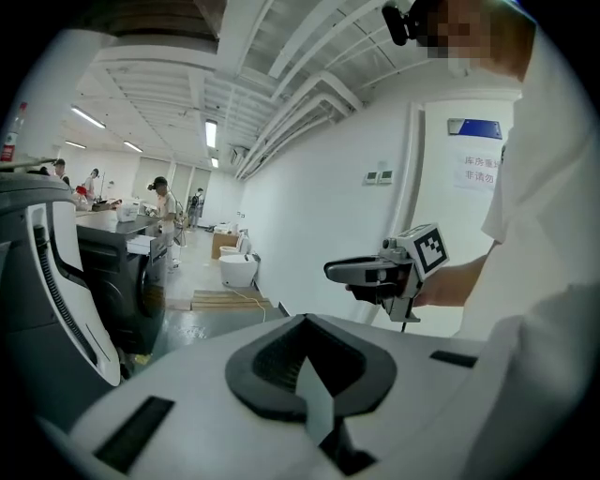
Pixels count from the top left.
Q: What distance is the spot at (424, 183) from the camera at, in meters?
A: 0.54 metres
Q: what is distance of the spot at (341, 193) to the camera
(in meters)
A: 1.08 metres
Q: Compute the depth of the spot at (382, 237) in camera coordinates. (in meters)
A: 0.76 metres
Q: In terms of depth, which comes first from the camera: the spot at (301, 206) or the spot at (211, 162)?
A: The spot at (301, 206)
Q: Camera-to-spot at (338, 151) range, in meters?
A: 1.15 metres
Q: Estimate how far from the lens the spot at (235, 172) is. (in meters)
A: 4.35 metres
